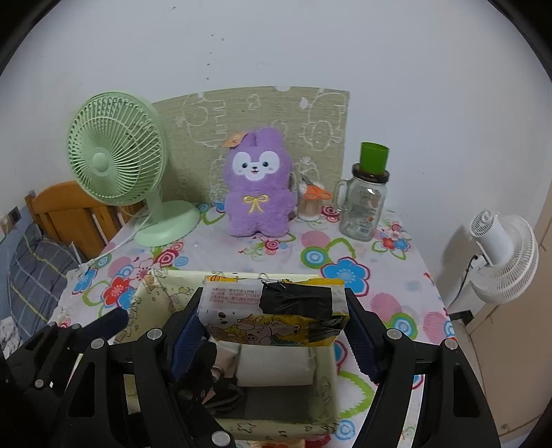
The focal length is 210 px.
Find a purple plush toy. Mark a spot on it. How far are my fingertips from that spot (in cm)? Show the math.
Where the fingertips would meet: at (276, 294), depth ≈ 12.9 cm
Purple plush toy: at (259, 203), depth ≈ 38.8 cm
Forward = object depth - fingertip depth = 38.8 - 12.9 = 25.9 cm
Right of the fingertips ≈ -2.9 cm
Down from the fingertips ≈ -9.7 cm
Total distance = √(forward² + right² + down²) = √(25.9² + (-2.9)² + (-9.7)²) = 27.8 cm
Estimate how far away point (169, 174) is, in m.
0.50
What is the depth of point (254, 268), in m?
0.36
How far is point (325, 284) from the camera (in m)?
0.10
